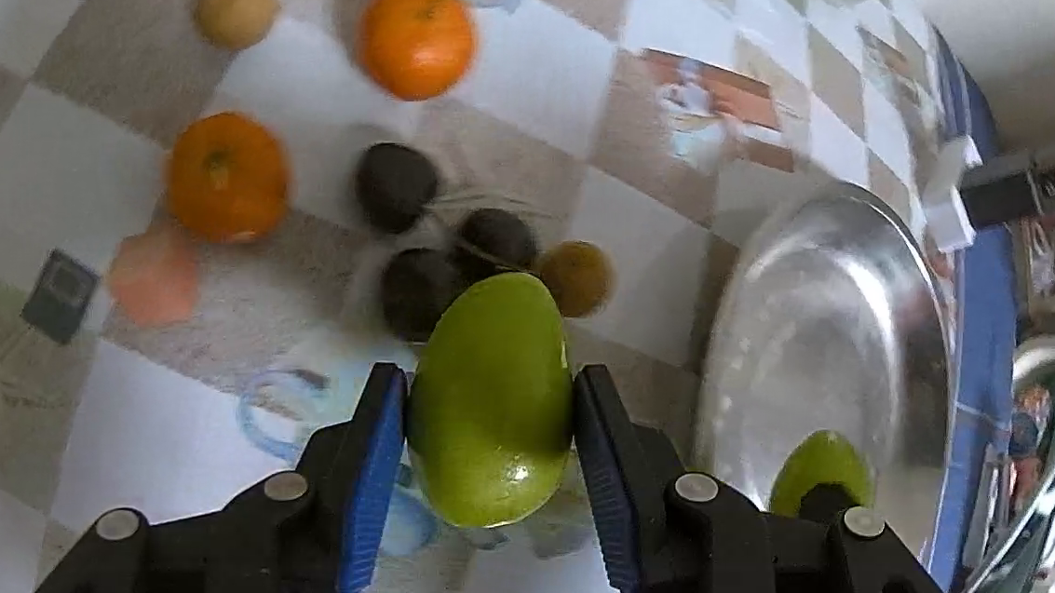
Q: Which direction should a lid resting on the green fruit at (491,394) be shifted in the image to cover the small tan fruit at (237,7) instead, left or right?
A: Left.
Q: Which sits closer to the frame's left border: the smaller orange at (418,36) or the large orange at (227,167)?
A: The large orange.
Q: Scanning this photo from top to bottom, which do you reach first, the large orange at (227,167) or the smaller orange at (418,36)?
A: The smaller orange.
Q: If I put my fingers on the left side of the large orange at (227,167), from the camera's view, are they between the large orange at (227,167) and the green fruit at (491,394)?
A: No.
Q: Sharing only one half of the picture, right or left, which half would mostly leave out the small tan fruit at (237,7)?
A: Right.
